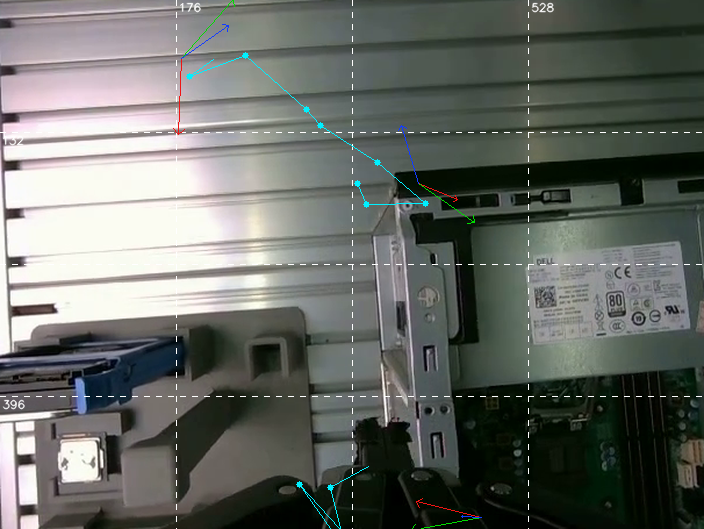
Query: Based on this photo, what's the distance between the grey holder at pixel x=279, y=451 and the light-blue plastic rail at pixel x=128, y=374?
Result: About 16.1 centimetres
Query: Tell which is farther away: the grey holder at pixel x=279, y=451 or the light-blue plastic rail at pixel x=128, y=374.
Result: The grey holder
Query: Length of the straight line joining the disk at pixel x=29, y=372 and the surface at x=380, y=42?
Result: About 34.1 centimetres
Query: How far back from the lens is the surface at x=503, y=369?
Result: About 21.6 centimetres
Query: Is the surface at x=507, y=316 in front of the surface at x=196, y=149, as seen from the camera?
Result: Yes
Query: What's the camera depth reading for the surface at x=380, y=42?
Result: About 38.5 centimetres
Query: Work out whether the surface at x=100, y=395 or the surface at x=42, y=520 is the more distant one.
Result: The surface at x=42, y=520
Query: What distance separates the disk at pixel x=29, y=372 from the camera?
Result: About 22.0 centimetres
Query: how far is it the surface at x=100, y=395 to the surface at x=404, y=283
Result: About 15.2 centimetres
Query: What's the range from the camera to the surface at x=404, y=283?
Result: About 20.8 centimetres
